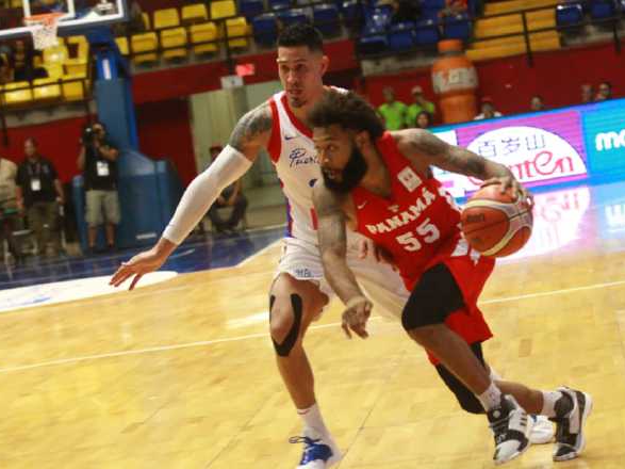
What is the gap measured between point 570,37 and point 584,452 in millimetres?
16968

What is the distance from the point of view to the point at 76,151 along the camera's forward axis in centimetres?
2165

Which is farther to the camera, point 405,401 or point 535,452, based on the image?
point 405,401

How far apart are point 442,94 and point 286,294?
51.2 feet

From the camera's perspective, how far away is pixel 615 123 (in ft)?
53.7

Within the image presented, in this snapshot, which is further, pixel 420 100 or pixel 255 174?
pixel 255 174

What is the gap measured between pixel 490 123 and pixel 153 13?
9926mm

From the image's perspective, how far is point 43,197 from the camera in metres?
18.0

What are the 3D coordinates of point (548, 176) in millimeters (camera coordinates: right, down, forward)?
(3449, -847, 16555)

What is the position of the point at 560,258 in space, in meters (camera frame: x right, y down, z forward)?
(2.11, 0.20, 9.63)

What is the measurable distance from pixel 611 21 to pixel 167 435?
16.1 m

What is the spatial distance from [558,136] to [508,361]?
11018 millimetres

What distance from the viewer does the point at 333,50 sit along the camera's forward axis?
2153cm

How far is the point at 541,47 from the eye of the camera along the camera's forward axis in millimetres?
20307

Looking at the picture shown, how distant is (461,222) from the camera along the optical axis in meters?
3.99

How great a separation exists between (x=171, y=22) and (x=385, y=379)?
1813 centimetres

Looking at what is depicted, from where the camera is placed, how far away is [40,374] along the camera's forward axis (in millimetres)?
7808

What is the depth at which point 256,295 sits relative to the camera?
10366 millimetres

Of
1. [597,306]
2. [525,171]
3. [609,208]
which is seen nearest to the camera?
[597,306]

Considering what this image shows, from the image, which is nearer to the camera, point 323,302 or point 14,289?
point 323,302

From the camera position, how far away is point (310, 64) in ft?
15.0

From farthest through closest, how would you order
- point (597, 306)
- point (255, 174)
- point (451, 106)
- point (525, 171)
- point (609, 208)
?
point (255, 174)
point (451, 106)
point (525, 171)
point (609, 208)
point (597, 306)

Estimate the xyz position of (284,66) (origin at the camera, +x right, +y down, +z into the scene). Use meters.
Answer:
(-0.11, -0.68, 4.57)
